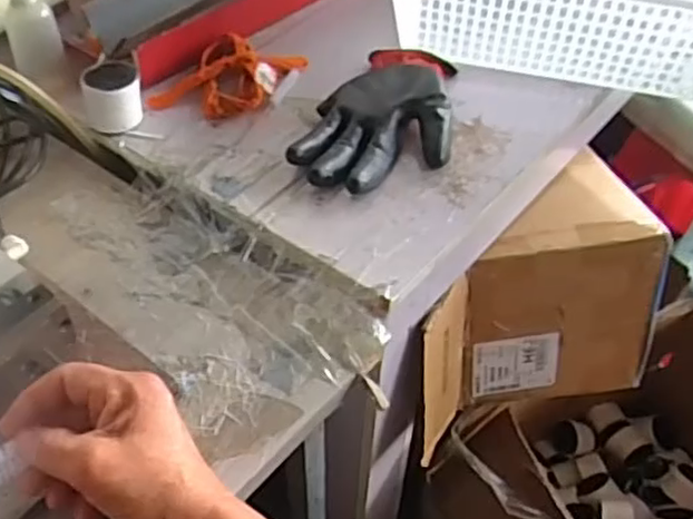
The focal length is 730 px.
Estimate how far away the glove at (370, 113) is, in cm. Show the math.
Opposite edges: (287, 148), (451, 148)
Physical size ≈ 14.4 cm
Size in the image = 451 - 287 = 164 px
Depth = focal length × physical size / size in the image = 730 × 14.4 / 164 = 64.1 cm
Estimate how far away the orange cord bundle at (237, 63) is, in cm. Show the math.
Opposite edges: (145, 105), (307, 59)
Physical size ≈ 15.9 cm
Size in the image = √((307 - 145)² + (105 - 59)²) = 168 px
Depth = focal length × physical size / size in the image = 730 × 15.9 / 168 = 69.1 cm
